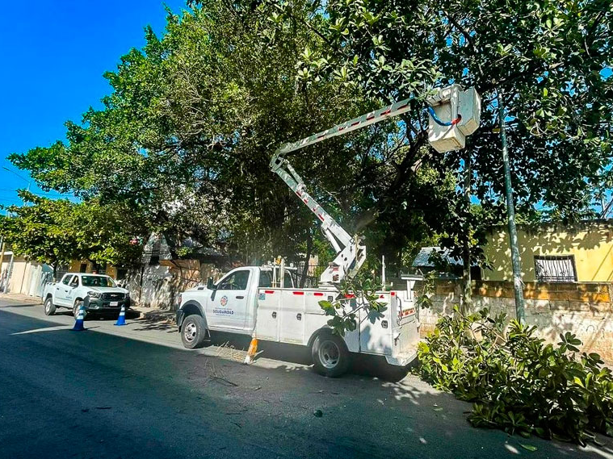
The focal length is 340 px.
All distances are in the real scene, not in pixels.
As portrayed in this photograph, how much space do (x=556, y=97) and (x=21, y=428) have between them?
29.6 feet

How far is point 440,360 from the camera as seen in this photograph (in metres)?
6.02

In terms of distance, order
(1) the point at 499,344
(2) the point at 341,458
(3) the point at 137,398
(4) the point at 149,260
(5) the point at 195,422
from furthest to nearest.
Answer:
(4) the point at 149,260
(1) the point at 499,344
(3) the point at 137,398
(5) the point at 195,422
(2) the point at 341,458

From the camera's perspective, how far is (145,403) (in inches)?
187

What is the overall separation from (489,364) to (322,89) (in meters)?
6.98

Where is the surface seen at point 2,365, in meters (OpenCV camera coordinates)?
(-5.83, 2.61, 6.39)

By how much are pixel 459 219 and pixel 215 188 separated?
7.95 metres

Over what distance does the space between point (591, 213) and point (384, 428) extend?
993cm

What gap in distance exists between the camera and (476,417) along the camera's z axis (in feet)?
14.9

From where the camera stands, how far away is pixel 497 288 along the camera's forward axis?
9.22m

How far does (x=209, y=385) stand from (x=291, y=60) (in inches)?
289

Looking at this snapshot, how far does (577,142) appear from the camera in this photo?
6917 millimetres

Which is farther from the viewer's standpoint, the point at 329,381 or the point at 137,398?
the point at 329,381

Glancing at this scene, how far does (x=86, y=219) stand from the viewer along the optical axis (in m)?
15.2

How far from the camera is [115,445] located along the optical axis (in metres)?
3.54

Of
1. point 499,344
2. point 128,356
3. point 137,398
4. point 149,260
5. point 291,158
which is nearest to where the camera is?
point 137,398

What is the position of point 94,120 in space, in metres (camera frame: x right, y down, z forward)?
(-12.10, -6.21, 19.09)

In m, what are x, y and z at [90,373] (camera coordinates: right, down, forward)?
(-3.95, 2.63, 6.14)

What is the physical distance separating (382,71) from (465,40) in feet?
10.4

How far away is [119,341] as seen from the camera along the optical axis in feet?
30.4

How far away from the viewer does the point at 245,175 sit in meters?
10.3

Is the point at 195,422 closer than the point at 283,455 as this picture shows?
No
